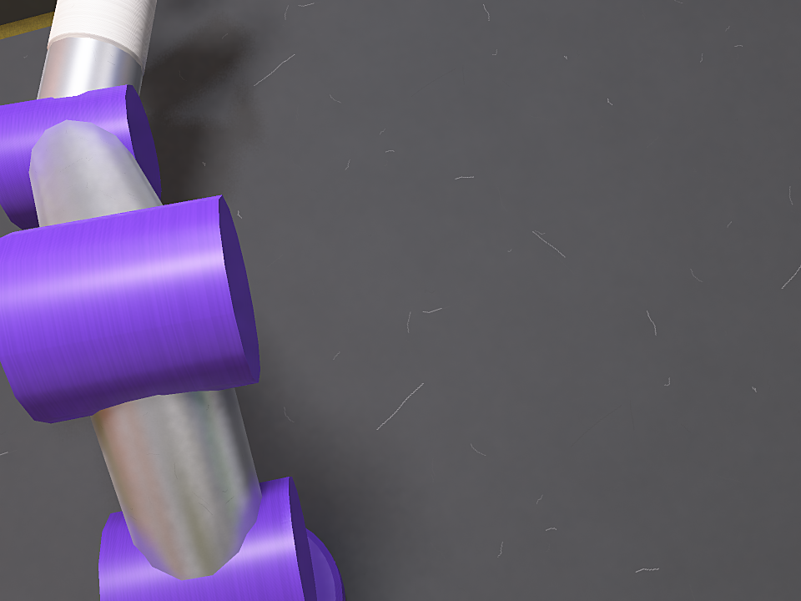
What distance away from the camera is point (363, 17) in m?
0.76

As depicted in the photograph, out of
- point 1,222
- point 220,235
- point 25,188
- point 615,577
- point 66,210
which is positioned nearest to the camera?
point 220,235

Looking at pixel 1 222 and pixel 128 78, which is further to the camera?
pixel 1 222

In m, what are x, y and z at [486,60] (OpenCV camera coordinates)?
(0.076, -0.211, 0.738)

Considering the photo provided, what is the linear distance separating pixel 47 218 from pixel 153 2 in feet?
0.82

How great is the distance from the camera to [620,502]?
57.2 centimetres

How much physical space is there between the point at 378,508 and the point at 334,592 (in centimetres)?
7.2

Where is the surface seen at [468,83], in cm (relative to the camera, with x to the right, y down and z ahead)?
(5.9, -18.8, 72.7)

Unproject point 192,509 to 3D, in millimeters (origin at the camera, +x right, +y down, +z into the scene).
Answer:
(-88, 88, 354)

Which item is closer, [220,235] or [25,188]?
[220,235]

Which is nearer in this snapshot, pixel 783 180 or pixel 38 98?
pixel 38 98

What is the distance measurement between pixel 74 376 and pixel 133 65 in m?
0.31

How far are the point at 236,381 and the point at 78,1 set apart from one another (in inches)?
13.44

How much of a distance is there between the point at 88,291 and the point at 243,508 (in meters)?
0.12

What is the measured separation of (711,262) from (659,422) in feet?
0.46

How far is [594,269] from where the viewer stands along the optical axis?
2.128 ft

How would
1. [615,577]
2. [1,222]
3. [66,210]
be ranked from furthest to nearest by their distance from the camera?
1. [1,222]
2. [615,577]
3. [66,210]

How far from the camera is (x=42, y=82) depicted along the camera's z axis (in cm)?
54.0

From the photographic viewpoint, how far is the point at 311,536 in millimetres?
532

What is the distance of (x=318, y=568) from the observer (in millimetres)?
522

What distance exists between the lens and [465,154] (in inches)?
27.37

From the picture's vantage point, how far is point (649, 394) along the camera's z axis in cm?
60.5

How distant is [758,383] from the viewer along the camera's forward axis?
1.994ft
